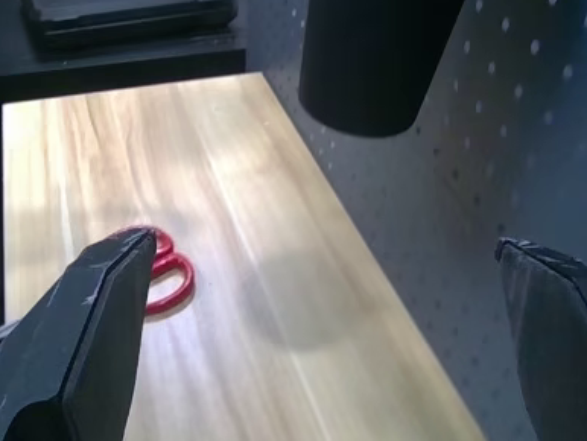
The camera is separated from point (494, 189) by 34 centimetres.
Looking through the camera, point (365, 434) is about 39 centimetres away.
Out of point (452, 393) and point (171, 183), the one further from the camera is point (171, 183).
